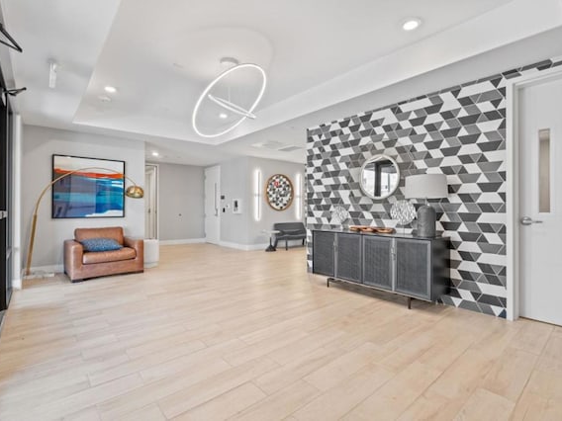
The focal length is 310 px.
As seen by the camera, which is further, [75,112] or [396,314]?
[75,112]

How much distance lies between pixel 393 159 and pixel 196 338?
3.07 m

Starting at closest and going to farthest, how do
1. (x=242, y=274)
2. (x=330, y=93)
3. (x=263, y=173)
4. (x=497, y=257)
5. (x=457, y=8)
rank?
1. (x=457, y=8)
2. (x=497, y=257)
3. (x=330, y=93)
4. (x=242, y=274)
5. (x=263, y=173)

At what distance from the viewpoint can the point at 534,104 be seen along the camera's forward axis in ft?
9.74

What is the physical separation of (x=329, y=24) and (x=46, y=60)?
2656 millimetres

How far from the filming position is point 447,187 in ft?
11.1

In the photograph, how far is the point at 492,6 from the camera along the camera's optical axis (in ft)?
8.34

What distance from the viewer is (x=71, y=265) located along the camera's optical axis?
450 centimetres

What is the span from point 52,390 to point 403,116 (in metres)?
4.18

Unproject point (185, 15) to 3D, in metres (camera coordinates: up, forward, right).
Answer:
(1.70, 2.71, -0.83)

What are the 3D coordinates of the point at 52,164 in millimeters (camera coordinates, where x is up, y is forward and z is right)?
(782, 5332, -3877)

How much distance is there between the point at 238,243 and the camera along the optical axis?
27.0ft

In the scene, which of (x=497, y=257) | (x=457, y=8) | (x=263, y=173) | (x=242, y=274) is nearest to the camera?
(x=457, y=8)

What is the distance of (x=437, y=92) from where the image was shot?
3.52 meters

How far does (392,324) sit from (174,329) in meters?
2.00

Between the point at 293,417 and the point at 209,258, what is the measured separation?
5.28m

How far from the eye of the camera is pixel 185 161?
875cm

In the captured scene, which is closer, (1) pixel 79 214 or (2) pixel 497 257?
(2) pixel 497 257

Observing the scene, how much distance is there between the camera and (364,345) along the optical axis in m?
2.45

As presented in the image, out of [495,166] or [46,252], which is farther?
[46,252]

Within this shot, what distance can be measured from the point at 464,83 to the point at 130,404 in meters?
4.04

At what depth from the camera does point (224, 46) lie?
127 inches

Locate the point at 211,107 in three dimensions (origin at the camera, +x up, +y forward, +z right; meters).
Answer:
(1.72, 5.16, -1.16)
